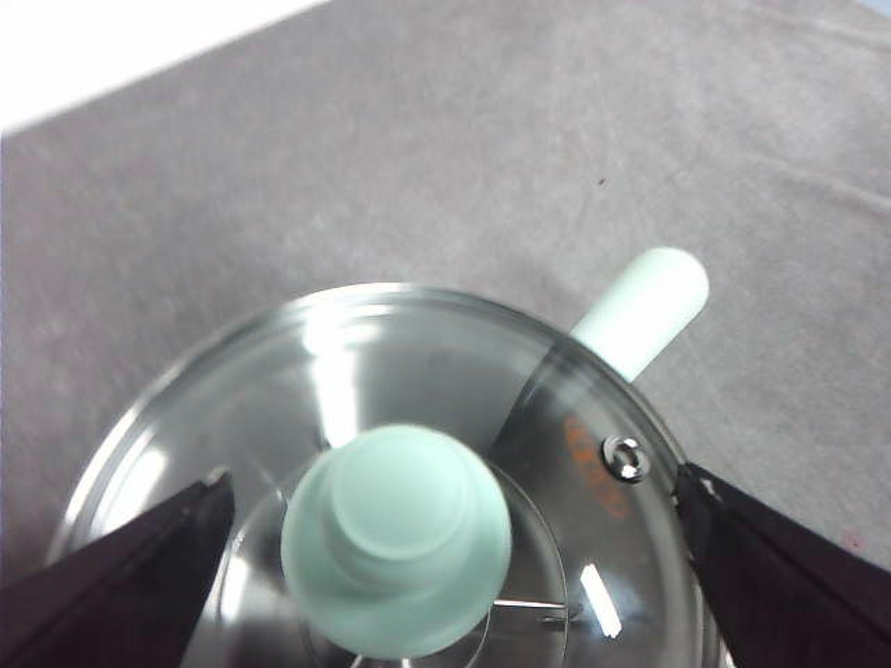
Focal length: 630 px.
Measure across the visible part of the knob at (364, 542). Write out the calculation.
True span ≈ 4.8 cm
Edges: (281, 542), (511, 542)
Span in pixels = 511 − 281 = 230 px
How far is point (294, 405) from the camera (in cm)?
18.4
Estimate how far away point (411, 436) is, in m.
0.12
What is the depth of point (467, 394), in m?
0.19
